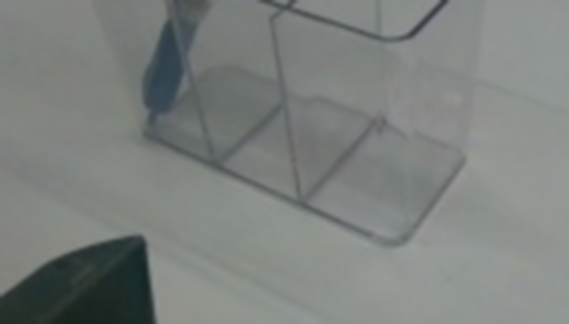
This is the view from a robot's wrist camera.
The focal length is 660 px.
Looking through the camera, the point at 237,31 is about twenty-one centimetres away.
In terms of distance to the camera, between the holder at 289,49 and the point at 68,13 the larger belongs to the point at 68,13.
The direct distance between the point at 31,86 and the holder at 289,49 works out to seventeen centimetres.
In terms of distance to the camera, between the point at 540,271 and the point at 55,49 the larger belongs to the point at 55,49.
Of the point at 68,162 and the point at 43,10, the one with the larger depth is the point at 43,10.
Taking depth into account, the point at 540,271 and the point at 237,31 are thirteen centimetres apart.
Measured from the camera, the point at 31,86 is thirty-three centimetres away.
